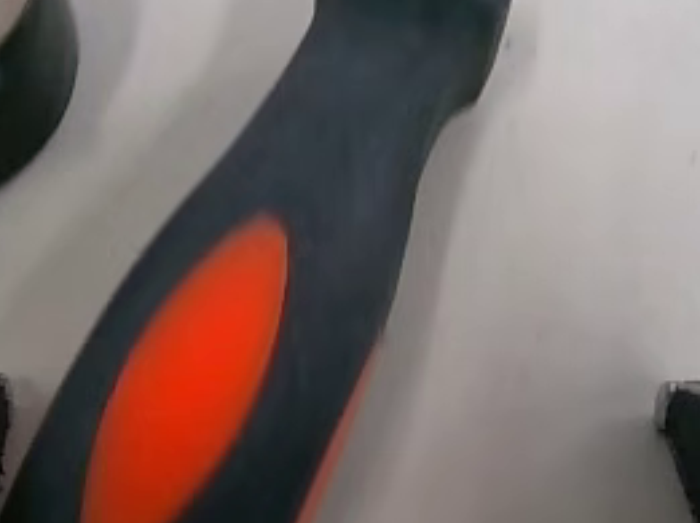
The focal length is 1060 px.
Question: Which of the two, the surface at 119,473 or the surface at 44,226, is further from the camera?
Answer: The surface at 44,226.

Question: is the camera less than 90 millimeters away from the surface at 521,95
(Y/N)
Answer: N.

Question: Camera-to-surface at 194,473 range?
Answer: 85 millimeters.

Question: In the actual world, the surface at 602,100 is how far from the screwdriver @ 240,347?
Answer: 57 millimeters.

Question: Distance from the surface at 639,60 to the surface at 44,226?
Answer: 70 millimeters.

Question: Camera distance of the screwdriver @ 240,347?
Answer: 91 millimeters.

